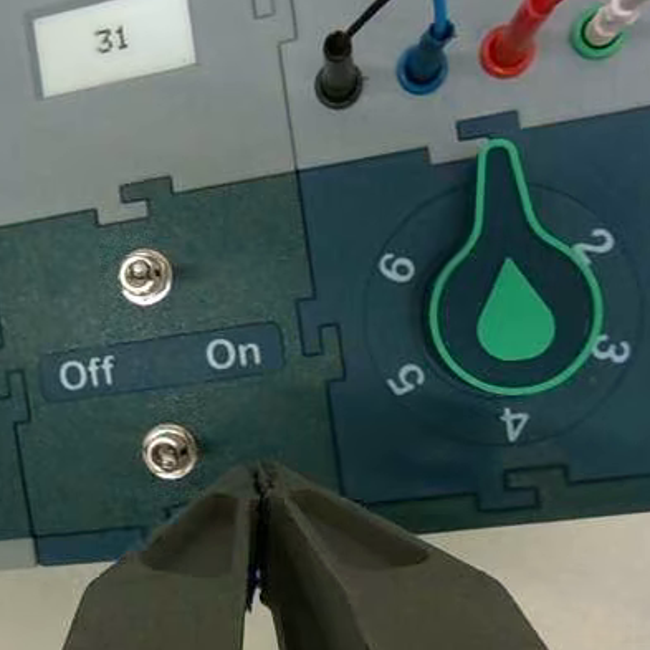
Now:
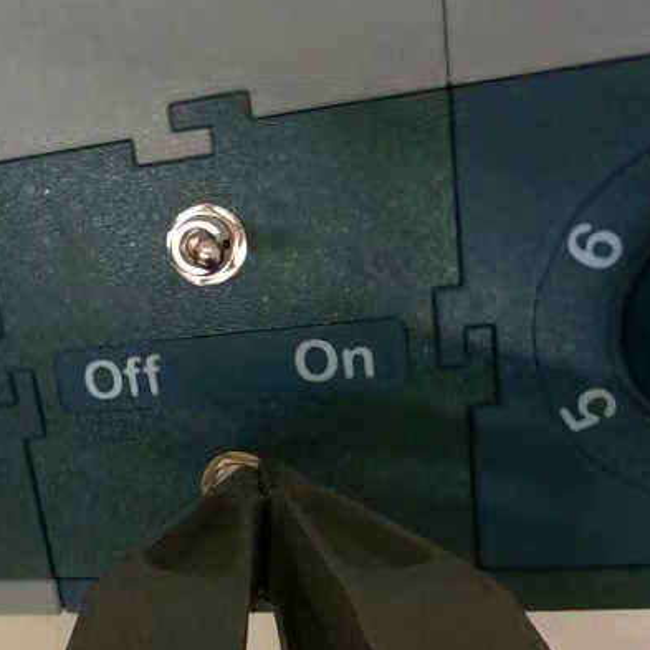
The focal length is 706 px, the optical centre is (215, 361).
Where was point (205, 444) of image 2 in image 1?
[145, 419]
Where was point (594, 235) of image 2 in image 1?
[396, 260]
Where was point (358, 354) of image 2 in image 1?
[249, 348]
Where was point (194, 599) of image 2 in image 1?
on the gripper
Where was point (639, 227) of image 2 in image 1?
[423, 254]
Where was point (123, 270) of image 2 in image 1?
[88, 296]
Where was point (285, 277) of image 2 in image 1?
[198, 296]
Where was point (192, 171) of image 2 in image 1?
[135, 228]
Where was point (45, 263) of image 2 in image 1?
[35, 294]
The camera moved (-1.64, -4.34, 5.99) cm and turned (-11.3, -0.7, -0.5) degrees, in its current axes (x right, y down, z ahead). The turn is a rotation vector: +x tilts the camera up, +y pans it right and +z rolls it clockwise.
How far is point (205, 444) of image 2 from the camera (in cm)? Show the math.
In image 1: (145, 419)
Lens distortion: small
With the camera's turn undone = (145, 419) rotated by (11.3, 0.7, 0.5) degrees = (154, 279)
Shift in y = 279 − 444 = -165 px
Pixels from centre = 279 − 361 = -82 px
Depth = (focal length × move down − pixels from centre × move ahead) ÷ shift = (706 × (-4.34) − (-82) × 5.99) ÷ (-165) = (-3064.04 − (-491.18)) ÷ (-165) = -2572.86 ÷ (-165) = 15.6 cm
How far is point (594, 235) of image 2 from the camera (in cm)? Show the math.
In image 1: (396, 260)
Lens distortion: small
With the camera's turn undone = (396, 260) rotated by (11.3, 0.7, 0.5) degrees = (416, 113)
Shift in x = 416 − 594 = -178 px
Pixels from centre = 416 − 215 = 201 px
Depth = (focal length × move right − pixels from centre × move ahead) ÷ shift = (706 × (-1.64) − 201 × 5.99) ÷ (-178) = (-1157.84 − 1203.99) ÷ (-178) = -2361.83 ÷ (-178) = 13.3 cm
